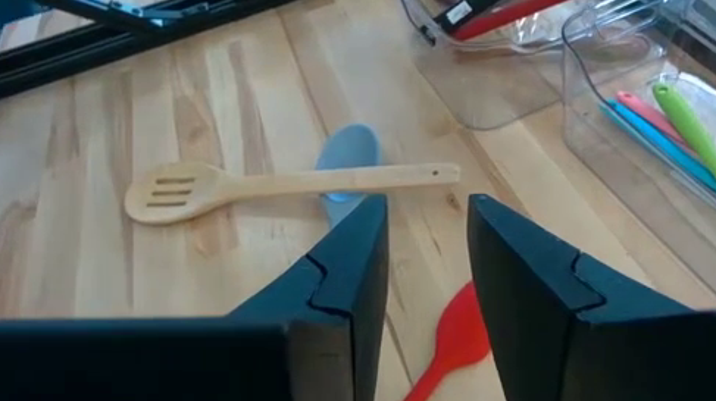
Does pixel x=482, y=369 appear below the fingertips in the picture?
Yes.

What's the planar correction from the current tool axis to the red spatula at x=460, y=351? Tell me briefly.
Roughly 1.3 inches to the right and 7.1 inches down.

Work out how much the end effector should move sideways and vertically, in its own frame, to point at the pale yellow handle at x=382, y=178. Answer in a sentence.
The sideways and vertical offset from the gripper's axis to the pale yellow handle at x=382, y=178 is 0.7 inches to the left and 4.1 inches down.

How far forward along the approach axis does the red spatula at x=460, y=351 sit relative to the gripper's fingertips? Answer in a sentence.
That'd be 5.6 inches.

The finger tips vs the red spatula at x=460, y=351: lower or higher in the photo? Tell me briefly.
In the photo, the finger tips appear higher than the red spatula at x=460, y=351.

